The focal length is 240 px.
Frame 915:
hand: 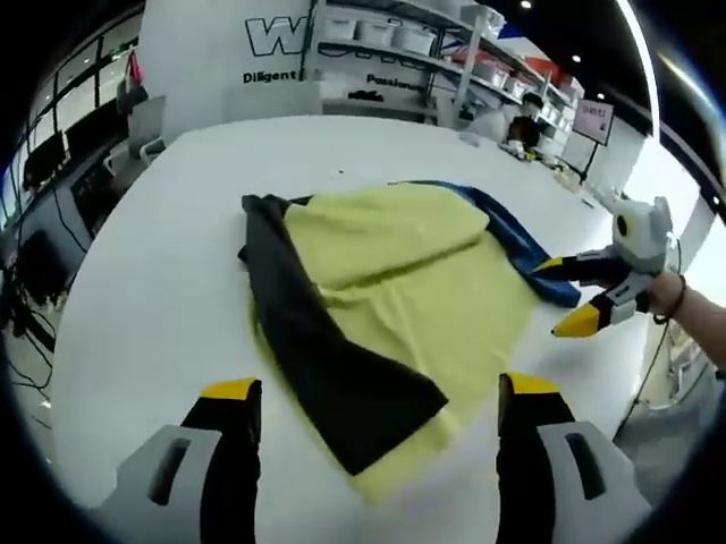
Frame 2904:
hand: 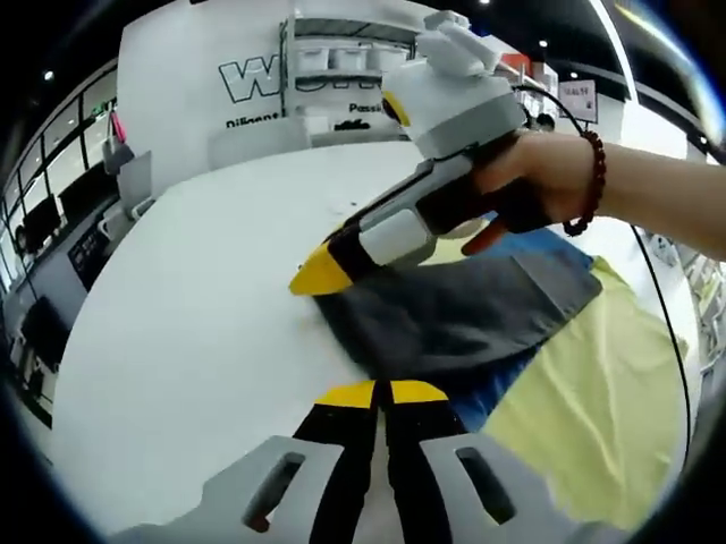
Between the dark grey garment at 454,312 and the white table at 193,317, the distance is 22.0 cm.
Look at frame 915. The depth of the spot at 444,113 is 168.4 cm.
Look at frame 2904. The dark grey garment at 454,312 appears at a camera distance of 16.8 cm.
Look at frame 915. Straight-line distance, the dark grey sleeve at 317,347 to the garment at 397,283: 10.3 cm.
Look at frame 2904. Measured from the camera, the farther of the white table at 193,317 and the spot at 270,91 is the spot at 270,91.
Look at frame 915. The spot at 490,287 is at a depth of 25.8 cm.
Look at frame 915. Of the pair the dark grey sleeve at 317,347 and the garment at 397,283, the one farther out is the garment.
